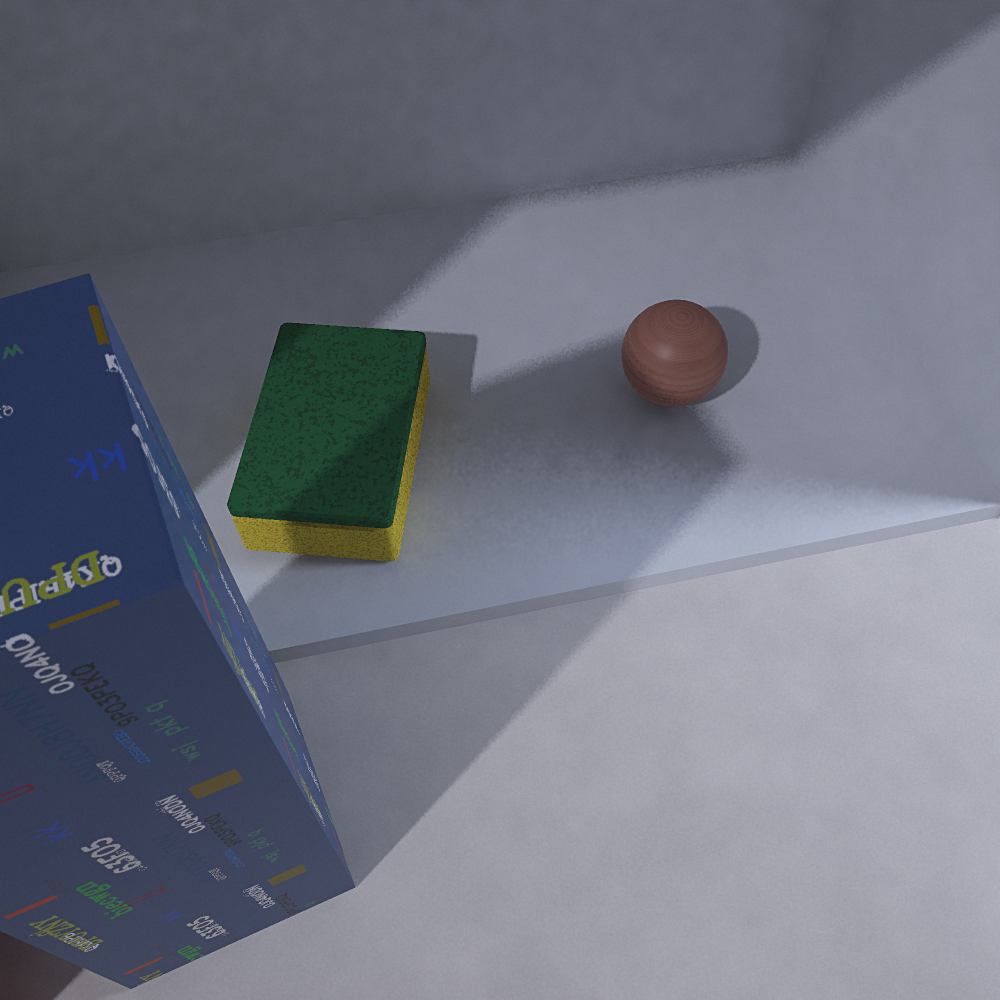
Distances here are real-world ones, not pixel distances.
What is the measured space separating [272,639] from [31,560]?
20.9cm

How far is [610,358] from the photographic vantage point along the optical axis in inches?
16.80

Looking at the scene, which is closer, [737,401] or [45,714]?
[45,714]

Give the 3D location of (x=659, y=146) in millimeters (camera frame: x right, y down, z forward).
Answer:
(78, -173, 482)

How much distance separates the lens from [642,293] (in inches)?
17.65

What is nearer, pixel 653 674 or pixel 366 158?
pixel 653 674

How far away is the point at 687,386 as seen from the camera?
38.5 centimetres

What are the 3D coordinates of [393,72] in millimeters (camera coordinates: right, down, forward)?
(-45, -182, 419)

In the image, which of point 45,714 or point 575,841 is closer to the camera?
point 45,714

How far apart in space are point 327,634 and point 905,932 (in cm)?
21.3

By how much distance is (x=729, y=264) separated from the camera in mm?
458

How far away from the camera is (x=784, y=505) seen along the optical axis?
384 mm

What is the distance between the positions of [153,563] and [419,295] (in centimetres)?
31.7

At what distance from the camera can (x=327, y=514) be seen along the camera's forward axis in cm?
34.7

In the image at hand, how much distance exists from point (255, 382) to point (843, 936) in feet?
0.996

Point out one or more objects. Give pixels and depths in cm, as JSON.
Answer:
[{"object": "box", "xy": [131, 679], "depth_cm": 16.3}]

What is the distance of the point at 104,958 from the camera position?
0.876ft

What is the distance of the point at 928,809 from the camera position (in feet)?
1.079
